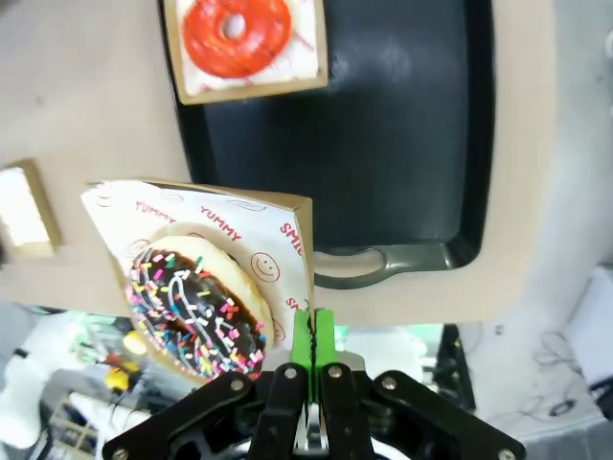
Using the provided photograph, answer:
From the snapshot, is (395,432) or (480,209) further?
(480,209)

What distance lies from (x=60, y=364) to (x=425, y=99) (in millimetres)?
952

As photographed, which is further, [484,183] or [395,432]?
[484,183]

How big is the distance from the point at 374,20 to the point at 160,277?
0.863ft

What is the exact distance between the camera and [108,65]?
0.30 m

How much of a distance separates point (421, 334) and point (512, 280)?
26.6 cm

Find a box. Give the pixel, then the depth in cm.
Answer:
(251, 223), 14.4 cm

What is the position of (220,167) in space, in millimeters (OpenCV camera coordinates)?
(-90, -74, 344)

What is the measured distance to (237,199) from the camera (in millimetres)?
141

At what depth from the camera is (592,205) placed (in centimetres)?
113.8

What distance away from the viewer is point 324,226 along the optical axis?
36.6 cm

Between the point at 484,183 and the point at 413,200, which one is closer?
the point at 484,183

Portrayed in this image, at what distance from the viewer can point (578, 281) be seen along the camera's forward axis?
52.97 inches

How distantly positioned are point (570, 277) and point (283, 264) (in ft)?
5.78

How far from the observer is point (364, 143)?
316 mm

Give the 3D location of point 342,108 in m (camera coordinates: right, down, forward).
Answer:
(0.031, -0.119, 0.301)

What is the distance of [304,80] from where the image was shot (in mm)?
265

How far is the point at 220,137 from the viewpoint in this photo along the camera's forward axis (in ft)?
1.07
